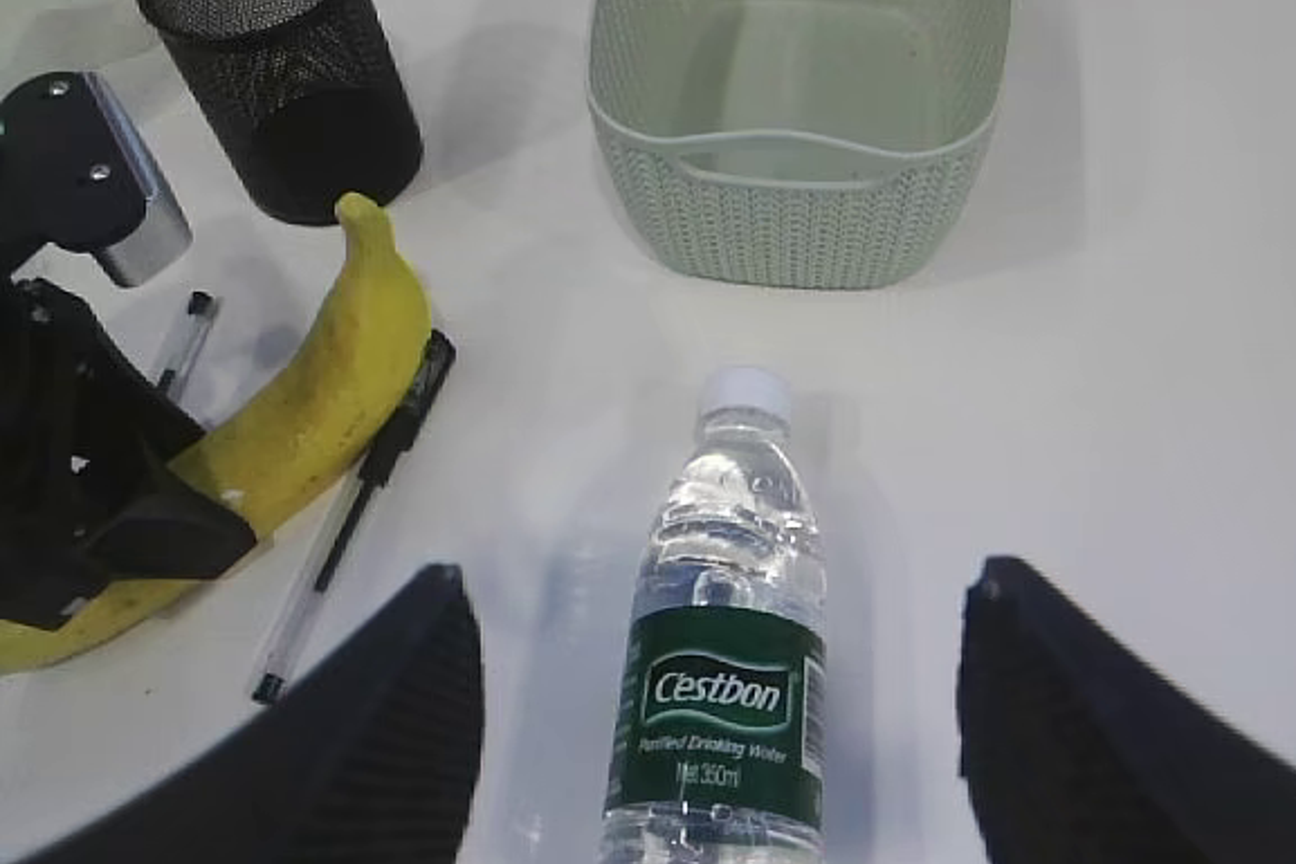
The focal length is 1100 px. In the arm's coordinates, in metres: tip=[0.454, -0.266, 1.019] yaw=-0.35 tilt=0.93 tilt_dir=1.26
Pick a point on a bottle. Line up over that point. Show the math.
Bottle: at (710, 853)
Going straight down, the gripper lands at: (741, 810)
Gap right in the image ≈ -0.008 m
Gap up in the image ≈ -0.009 m
Image right, in the arm's axes = (cos(yaw), sin(yaw)) = (cos(-0.35), sin(-0.35)) = (0.939, -0.343)
Image up, in the arm's axes = (-sin(yaw), cos(yaw)) = (0.343, 0.939)
Move = gap right × image right + gap up × image up = -0.008 × (0.939, -0.343) + (-0.009) × (0.343, 0.939) = (-0.011, -0.006) m
Goal = tip + move = (0.454, -0.266) + (-0.011, -0.006) = (0.443, -0.272) m
Distance to move = √((-0.011)² + (-0.006)²) = 0.013 m
Lined up before the move (within 0.02 m)? 0.013 < 0.02, so yes
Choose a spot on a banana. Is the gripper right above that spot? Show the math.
Banana: at (311, 420)
Going straight down, the gripper lands at: (741, 810)
Gap right in the image ≈ -0.145 m
Gap up in the image ≈ 0.132 m
Image right, in the arm's axes = (cos(yaw), sin(yaw)) = (cos(-0.35), sin(-0.35)) = (0.939, -0.343)
Image up, in the arm's axes = (-sin(yaw), cos(yaw)) = (0.343, 0.939)
Move = gap right × image right + gap up × image up = -0.145 × (0.939, -0.343) + 0.132 × (0.343, 0.939) = (-0.091, 0.174) m
Goal = tip + move = (0.454, -0.266) + (-0.091, 0.174) = (0.363, -0.092) m
Distance to move = √((-0.091)² + 0.174²) = 0.196 m
Lined up (within 0.02 m)? 0.196 ≥ 0.02, so no
